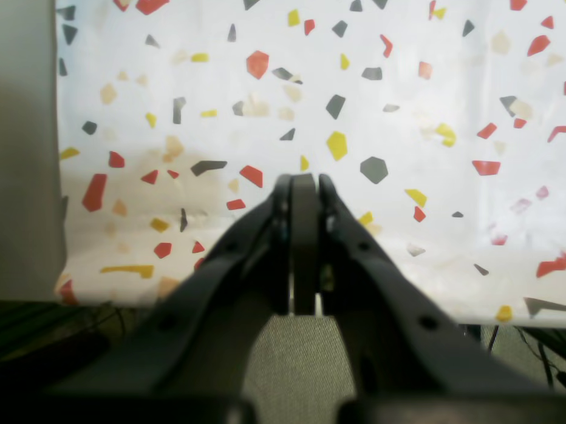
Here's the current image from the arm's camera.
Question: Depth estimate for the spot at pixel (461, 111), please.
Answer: 0.166 m

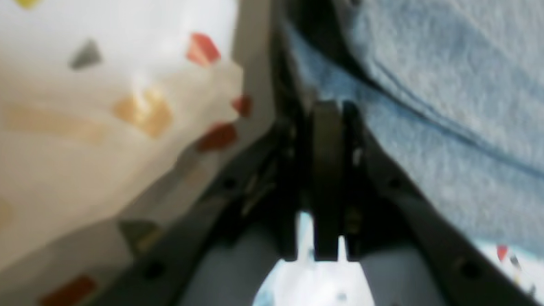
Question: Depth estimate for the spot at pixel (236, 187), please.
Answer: 0.087 m

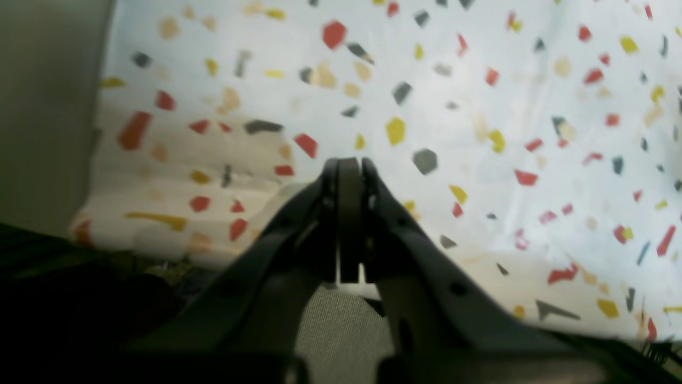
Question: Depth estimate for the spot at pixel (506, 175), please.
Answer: 0.161 m

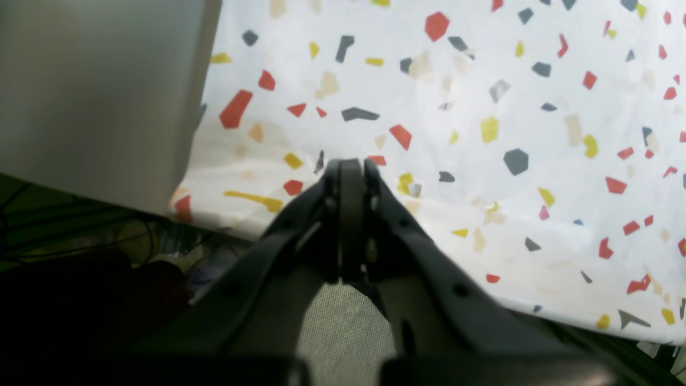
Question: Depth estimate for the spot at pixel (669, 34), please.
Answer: 0.153 m

